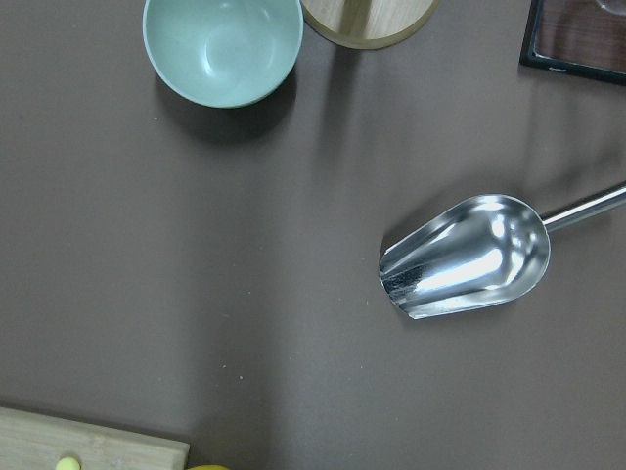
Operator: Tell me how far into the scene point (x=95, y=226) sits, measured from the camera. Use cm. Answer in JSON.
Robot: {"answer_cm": 43.9}
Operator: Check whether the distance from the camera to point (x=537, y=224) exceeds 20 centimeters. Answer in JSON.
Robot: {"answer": true}
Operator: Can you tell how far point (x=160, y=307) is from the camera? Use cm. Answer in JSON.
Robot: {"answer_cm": 44.1}
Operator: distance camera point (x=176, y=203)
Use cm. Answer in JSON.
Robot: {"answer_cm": 43.8}
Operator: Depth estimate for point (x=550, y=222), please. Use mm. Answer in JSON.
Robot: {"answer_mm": 390}
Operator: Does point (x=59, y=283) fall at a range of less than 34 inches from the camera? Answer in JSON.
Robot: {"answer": true}
